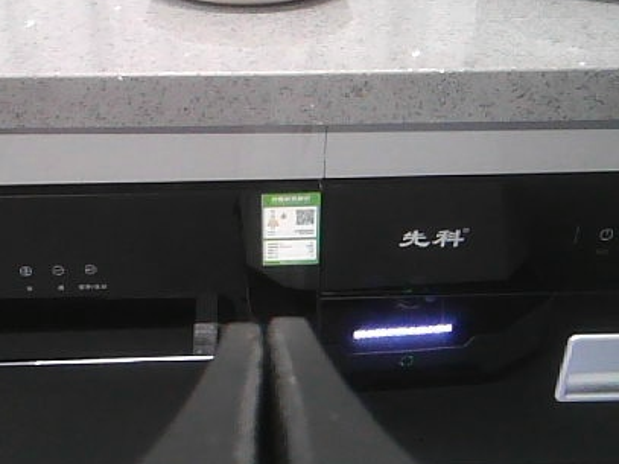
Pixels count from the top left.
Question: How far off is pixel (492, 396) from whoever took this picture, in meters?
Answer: Approx. 0.688 m

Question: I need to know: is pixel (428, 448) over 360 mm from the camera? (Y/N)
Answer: Y

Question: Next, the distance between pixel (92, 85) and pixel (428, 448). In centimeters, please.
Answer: Approx. 44.7 cm

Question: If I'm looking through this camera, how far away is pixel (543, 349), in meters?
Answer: Approx. 0.663 m

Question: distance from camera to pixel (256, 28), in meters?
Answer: Approx. 0.579 m

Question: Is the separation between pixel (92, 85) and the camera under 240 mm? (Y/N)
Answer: N

